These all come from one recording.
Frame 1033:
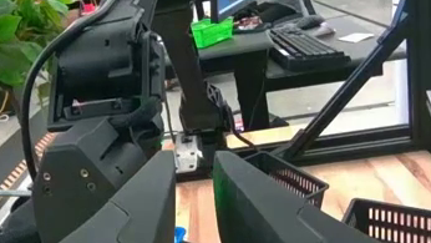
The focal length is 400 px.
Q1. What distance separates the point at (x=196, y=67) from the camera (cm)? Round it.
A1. 61 cm

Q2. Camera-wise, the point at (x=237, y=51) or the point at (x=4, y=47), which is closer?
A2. The point at (x=4, y=47)

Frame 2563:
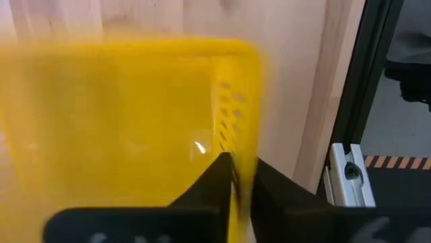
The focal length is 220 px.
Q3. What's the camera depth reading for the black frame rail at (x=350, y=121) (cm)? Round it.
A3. 15 cm

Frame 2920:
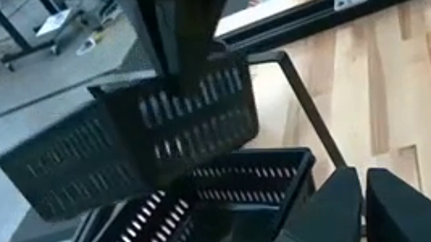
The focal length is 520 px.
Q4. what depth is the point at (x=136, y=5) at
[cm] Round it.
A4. 27 cm

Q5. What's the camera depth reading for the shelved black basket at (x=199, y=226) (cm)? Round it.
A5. 48 cm

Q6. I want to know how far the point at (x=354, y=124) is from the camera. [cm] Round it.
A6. 53 cm

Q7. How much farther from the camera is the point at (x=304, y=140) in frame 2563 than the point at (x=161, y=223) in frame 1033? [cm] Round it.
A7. 8 cm

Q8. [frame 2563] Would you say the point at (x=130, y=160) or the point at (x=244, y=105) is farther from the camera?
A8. The point at (x=130, y=160)

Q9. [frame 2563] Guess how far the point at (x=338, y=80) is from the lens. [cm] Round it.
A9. 14 cm

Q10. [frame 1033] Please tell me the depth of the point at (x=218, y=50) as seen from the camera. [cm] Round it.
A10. 112 cm

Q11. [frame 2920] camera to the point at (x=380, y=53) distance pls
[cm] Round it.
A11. 60 cm

